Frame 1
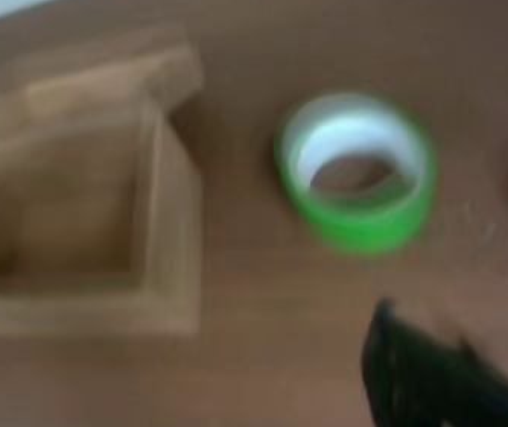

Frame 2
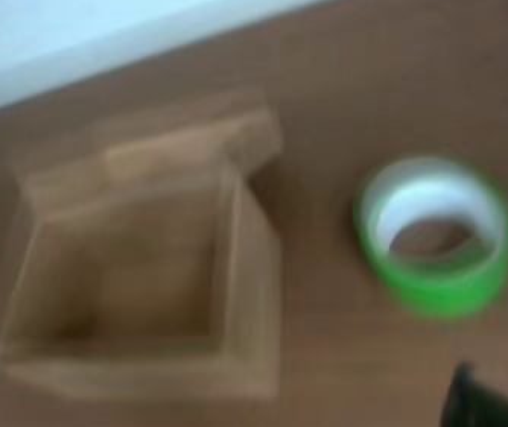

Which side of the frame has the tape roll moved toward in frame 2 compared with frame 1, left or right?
right
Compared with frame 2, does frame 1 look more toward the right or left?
right
